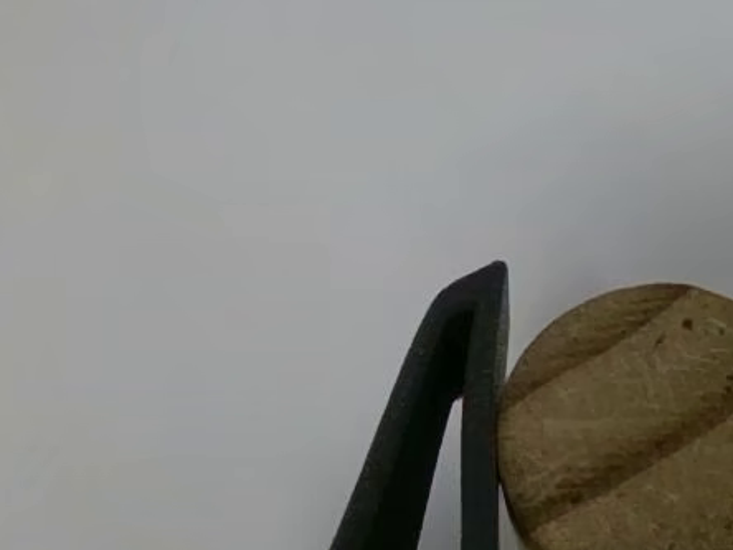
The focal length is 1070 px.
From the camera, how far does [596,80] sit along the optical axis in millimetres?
209

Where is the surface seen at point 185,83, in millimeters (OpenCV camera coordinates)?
(-33, -37, 219)

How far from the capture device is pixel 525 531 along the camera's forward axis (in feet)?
0.313

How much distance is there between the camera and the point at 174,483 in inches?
7.14

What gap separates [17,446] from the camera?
18.8 cm

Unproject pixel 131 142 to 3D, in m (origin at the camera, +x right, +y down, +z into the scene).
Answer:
(-0.043, -0.024, 0.214)

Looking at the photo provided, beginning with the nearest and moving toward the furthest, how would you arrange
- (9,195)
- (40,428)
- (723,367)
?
1. (723,367)
2. (40,428)
3. (9,195)

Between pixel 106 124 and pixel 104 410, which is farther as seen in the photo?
pixel 106 124

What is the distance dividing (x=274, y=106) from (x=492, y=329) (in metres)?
0.114

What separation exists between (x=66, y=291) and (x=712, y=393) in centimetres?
13.4

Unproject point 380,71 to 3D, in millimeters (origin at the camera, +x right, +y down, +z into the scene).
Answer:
(4, -39, 216)

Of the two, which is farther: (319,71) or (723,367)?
(319,71)

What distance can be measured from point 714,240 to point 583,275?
2.5 centimetres

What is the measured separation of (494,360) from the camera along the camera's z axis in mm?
107

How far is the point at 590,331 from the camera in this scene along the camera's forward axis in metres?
0.103

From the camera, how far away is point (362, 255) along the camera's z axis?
0.648 ft

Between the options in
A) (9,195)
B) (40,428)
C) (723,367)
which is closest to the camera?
(723,367)

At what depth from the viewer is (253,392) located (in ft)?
0.615

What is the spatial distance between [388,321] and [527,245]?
29mm

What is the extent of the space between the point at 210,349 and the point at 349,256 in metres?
0.029

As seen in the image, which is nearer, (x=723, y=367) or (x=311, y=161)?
(x=723, y=367)

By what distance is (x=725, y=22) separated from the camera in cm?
21.2

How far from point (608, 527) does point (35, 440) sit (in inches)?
4.80
